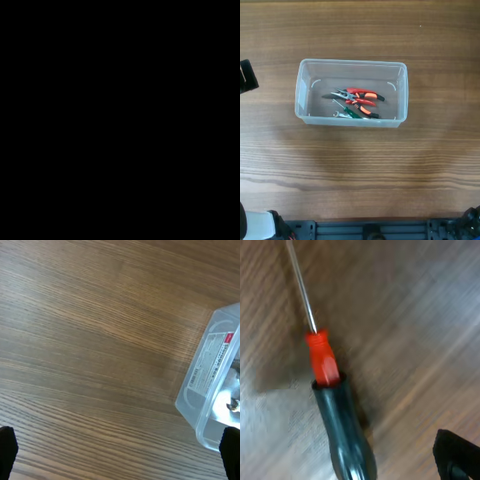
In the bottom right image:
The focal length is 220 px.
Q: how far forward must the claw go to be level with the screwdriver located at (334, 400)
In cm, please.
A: 1.1
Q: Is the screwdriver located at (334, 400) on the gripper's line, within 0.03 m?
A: Yep.
